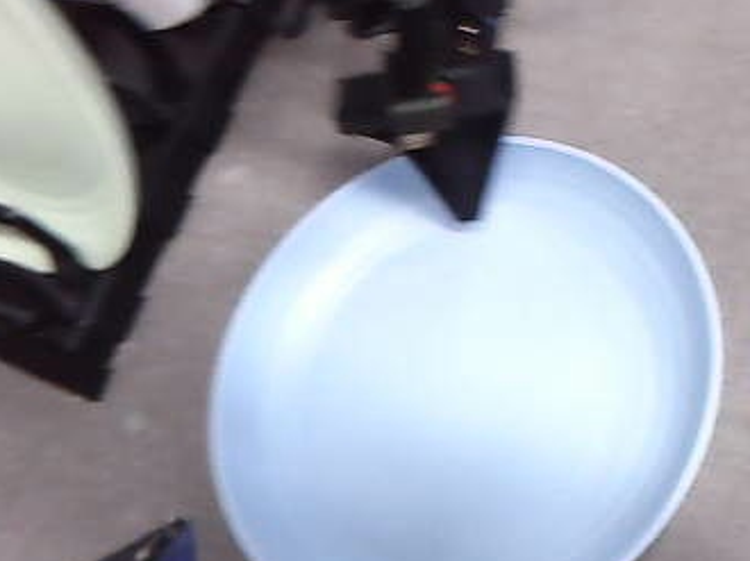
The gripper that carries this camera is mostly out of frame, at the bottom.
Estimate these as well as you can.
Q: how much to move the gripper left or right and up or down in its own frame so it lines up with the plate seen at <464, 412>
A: Left by 0.020 metres, then down by 0.095 metres.
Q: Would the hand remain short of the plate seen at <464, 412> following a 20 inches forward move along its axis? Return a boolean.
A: False
